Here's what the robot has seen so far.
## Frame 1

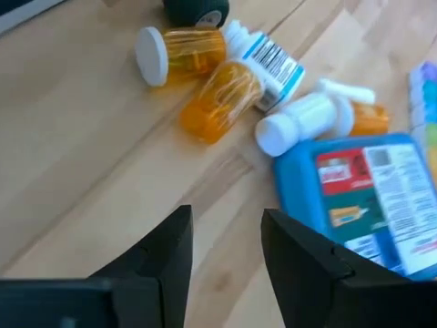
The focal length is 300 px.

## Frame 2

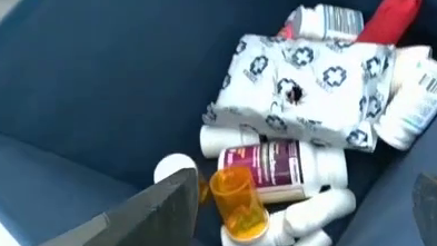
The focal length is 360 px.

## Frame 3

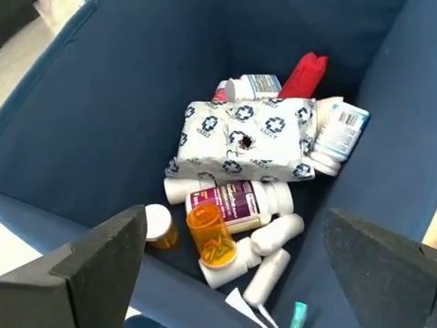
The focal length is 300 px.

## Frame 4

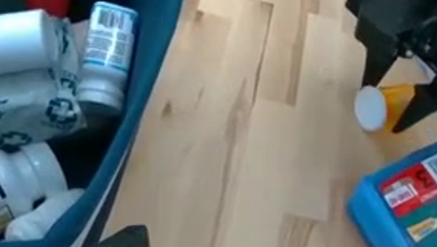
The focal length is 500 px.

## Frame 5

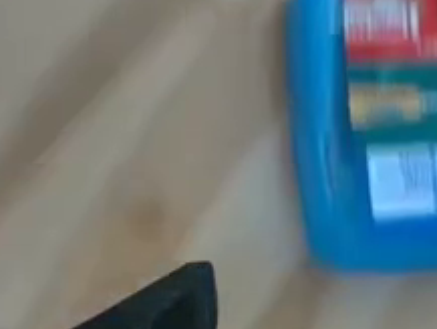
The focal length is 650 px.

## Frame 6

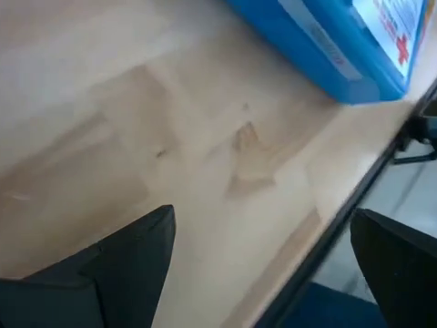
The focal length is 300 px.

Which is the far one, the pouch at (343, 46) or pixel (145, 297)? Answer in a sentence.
Given the pouch at (343, 46) and pixel (145, 297), the farther one from the lens is the pouch at (343, 46).
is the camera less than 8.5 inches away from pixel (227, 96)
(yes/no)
yes
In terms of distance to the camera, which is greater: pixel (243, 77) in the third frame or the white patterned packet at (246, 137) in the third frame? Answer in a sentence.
Of pixel (243, 77) in the third frame and the white patterned packet at (246, 137) in the third frame, the more distant from the viewpoint is pixel (243, 77) in the third frame.
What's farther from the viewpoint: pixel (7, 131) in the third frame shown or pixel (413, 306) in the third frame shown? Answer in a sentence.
Of the two, pixel (7, 131) in the third frame shown and pixel (413, 306) in the third frame shown, the farther is pixel (7, 131) in the third frame shown.
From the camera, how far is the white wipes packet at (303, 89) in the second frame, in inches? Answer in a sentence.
In camera coordinates, the white wipes packet at (303, 89) in the second frame has a depth of 14.8 inches.
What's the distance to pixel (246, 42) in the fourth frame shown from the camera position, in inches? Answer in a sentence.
As far as I can tell, pixel (246, 42) in the fourth frame shown is 22.7 inches from the camera.
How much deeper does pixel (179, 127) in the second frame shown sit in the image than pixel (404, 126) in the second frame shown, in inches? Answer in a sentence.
Pixel (179, 127) in the second frame shown is farther from the camera than pixel (404, 126) in the second frame shown by 3.5 inches.
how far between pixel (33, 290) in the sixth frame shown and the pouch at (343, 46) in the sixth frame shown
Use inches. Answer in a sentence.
Going straight from pixel (33, 290) in the sixth frame shown to the pouch at (343, 46) in the sixth frame shown covers 6.5 inches.
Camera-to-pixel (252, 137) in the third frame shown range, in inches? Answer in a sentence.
Looking through the camera, pixel (252, 137) in the third frame shown is about 14.8 inches away.
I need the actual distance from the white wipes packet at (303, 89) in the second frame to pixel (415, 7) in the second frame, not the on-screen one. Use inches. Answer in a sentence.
The actual distance between the white wipes packet at (303, 89) in the second frame and pixel (415, 7) in the second frame is close to 6.0 inches.
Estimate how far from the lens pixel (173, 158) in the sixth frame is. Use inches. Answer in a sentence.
The estimated depth of pixel (173, 158) in the sixth frame from the camera is 5.6 inches.
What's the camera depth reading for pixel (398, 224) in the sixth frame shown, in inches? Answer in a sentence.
The picture puts pixel (398, 224) in the sixth frame shown at a depth of 3.3 inches.
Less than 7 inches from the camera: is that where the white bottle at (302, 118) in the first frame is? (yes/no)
no
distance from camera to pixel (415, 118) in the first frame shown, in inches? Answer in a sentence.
The distance between the lens and pixel (415, 118) in the first frame shown is 15.8 inches.
